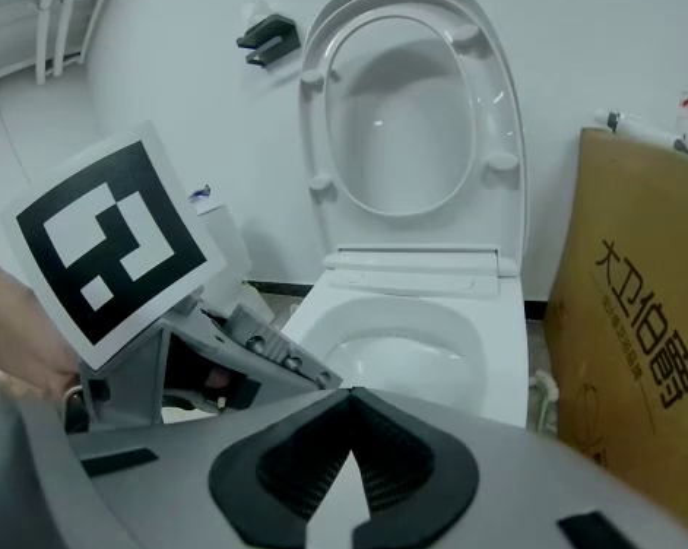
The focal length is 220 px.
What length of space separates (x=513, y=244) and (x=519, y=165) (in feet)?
0.40

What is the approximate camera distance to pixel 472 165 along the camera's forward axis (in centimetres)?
27.2

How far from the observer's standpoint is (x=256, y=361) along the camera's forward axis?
113 millimetres

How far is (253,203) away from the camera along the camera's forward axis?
3.192 feet

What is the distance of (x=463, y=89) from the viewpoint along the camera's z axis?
0.882 ft

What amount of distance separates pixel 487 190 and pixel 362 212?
0.21 m

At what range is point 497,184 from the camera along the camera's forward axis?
0.27 m

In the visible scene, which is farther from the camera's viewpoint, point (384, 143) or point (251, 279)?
point (251, 279)

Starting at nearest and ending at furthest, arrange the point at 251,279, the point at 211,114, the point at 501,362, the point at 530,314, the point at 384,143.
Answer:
1. the point at 501,362
2. the point at 384,143
3. the point at 530,314
4. the point at 211,114
5. the point at 251,279

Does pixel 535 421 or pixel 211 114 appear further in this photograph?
pixel 211 114

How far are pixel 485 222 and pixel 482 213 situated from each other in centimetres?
1.5

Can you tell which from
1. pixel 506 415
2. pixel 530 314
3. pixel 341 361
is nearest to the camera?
pixel 506 415

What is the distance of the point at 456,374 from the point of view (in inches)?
13.03

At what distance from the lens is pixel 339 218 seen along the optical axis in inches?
16.81

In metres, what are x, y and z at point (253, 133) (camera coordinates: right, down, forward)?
(-0.359, -0.557, 0.758)

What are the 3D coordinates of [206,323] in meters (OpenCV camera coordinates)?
(-0.075, 0.026, 0.108)

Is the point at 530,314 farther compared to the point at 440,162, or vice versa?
the point at 530,314

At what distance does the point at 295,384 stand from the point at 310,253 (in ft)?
2.95

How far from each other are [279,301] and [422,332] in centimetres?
101.2

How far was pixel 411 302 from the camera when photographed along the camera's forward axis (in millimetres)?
360

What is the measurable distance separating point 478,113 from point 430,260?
0.794 ft

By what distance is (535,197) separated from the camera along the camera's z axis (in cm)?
48.6

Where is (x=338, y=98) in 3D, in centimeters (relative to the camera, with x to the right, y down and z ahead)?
(-1.3, -32.7, 34.9)
